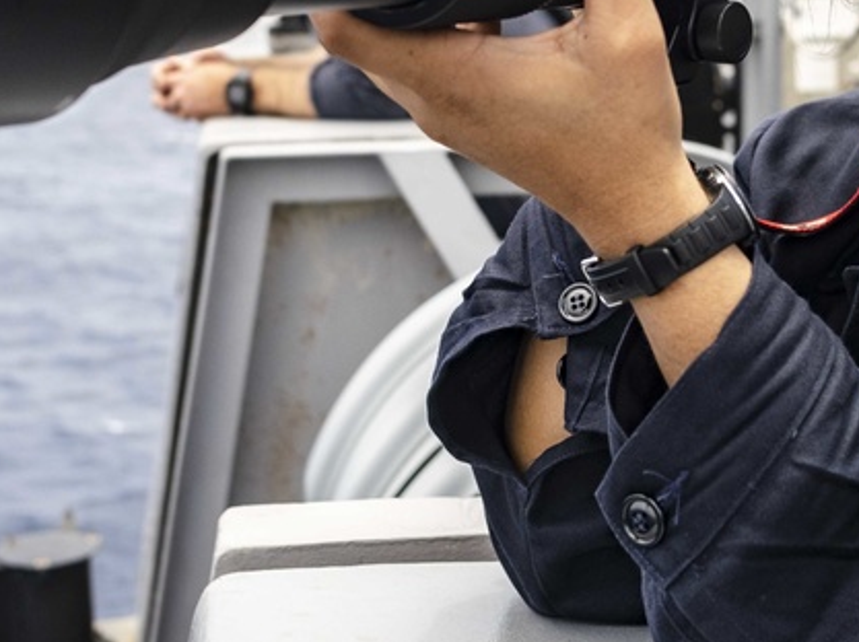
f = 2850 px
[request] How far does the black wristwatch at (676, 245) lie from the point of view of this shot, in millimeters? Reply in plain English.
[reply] The black wristwatch at (676, 245) sits 1041 millimeters from the camera.
